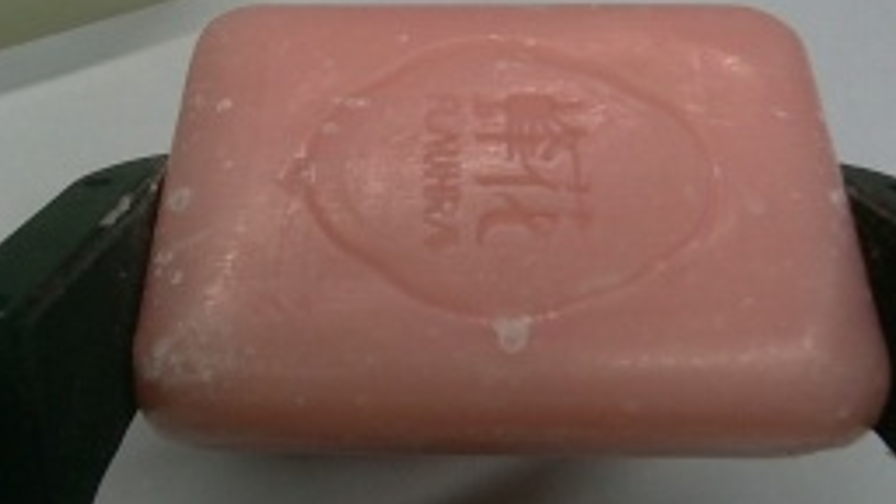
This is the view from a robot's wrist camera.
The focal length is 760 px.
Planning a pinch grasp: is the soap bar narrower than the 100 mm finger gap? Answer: Yes.
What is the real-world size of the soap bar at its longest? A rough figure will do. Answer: 70 mm.
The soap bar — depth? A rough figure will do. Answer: 74 mm.
